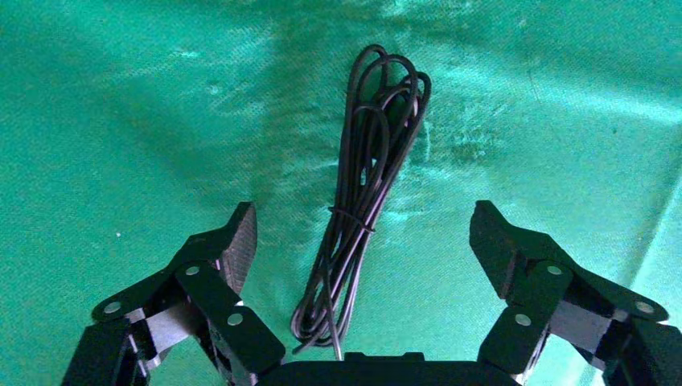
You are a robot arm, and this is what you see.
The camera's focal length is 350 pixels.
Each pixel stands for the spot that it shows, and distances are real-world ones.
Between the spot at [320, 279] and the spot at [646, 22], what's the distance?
Roughly 19.2 cm.
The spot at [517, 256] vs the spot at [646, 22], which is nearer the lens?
The spot at [517, 256].
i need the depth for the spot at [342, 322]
Roughly 17.2 cm.
